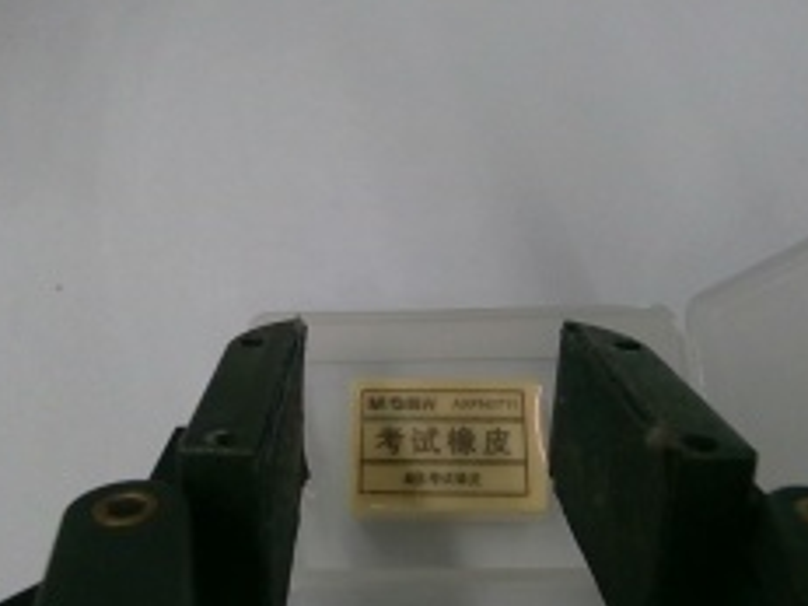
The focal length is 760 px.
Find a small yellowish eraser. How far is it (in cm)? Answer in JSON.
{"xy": [445, 436], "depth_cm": 11.9}
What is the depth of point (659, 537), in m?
0.069
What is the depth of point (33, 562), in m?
0.136
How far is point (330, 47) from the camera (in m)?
0.177
